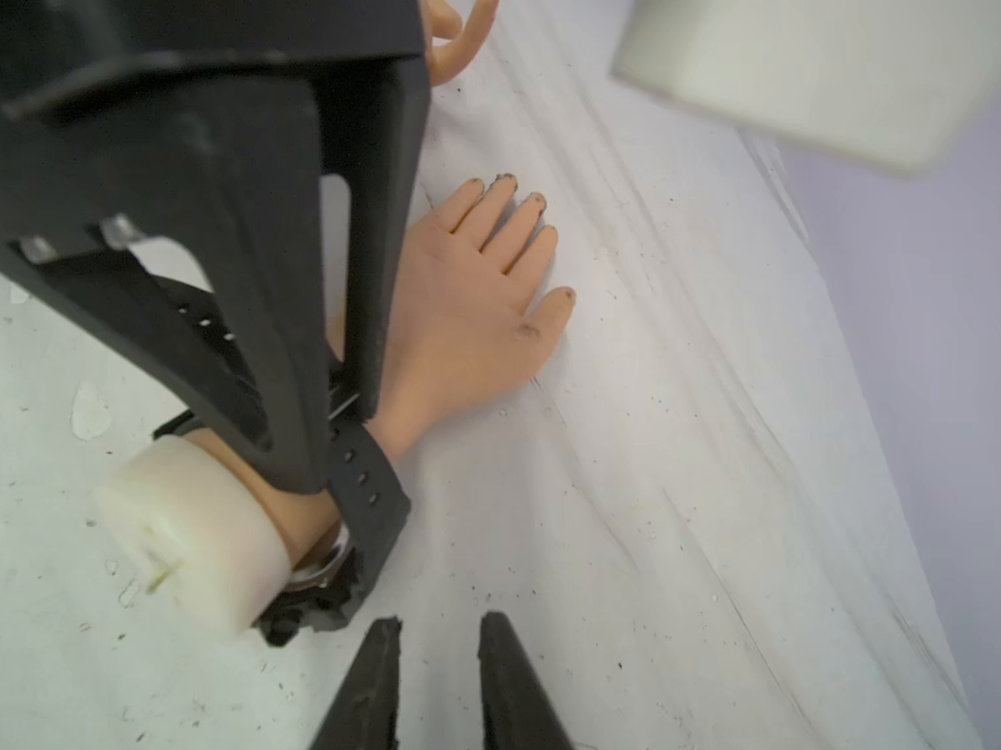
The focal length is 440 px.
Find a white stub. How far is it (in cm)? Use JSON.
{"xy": [196, 528], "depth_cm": 9.4}
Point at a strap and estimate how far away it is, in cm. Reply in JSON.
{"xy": [367, 479], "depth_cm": 11.7}
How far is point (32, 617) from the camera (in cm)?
13.1
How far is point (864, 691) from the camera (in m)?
0.295
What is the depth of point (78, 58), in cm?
4.1
